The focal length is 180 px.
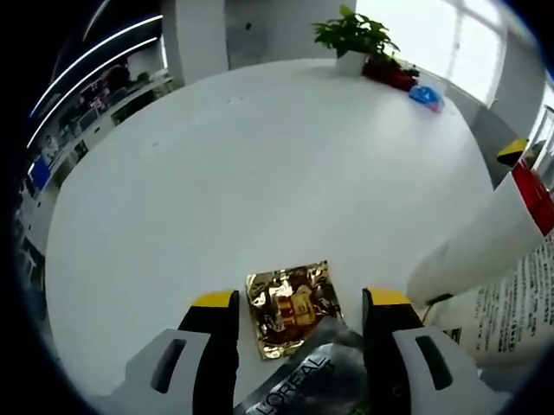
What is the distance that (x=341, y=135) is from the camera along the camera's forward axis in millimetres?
256

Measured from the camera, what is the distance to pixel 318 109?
1.045ft

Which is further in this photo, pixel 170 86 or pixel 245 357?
pixel 170 86

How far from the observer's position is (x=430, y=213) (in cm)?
17.0

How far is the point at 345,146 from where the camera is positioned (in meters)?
0.237

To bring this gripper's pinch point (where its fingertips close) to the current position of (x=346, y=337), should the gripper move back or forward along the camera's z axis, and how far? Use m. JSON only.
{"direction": "back", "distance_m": 0.022}

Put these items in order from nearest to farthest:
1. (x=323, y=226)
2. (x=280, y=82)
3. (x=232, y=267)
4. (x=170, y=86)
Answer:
(x=232, y=267), (x=323, y=226), (x=280, y=82), (x=170, y=86)

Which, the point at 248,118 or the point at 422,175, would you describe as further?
the point at 248,118

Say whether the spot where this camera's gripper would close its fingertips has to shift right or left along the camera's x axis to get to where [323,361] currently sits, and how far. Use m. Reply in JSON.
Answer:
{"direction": "right", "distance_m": 0.022}

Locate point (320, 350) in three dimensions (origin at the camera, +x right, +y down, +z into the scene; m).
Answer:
(0.018, 0.092, 0.097)

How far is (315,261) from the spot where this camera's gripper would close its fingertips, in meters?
0.028

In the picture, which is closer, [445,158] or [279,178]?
[279,178]

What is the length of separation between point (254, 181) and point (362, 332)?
17.3cm

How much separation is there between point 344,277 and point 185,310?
0.129 meters

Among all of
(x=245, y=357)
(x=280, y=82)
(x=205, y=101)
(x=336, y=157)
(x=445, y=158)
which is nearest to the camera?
(x=245, y=357)

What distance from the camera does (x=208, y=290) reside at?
0.123m

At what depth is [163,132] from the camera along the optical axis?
28.9cm

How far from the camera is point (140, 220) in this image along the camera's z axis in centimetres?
15.9

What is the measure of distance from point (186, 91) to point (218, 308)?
31.27 inches

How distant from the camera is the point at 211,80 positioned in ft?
1.897

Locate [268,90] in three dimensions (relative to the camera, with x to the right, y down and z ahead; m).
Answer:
(-0.069, -0.327, 0.405)

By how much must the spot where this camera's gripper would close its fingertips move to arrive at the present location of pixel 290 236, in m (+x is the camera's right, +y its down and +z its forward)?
(-0.001, -0.031, 0.029)

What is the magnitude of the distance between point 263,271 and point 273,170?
11.4cm

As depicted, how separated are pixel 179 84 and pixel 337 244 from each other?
8.952 feet

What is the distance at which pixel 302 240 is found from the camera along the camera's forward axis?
0.496 feet

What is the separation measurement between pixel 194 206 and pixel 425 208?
0.257 metres

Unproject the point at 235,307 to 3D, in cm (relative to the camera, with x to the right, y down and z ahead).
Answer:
(-3.4, 5.4, 9.2)
